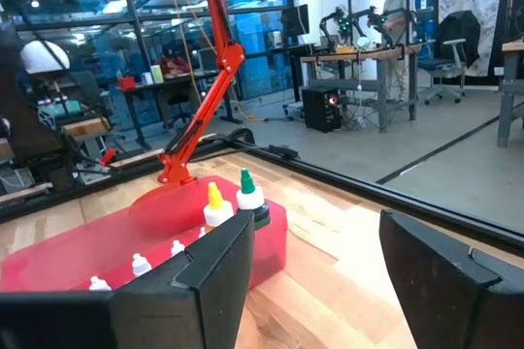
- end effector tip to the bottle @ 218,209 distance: 21 cm.
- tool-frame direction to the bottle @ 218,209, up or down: Down.
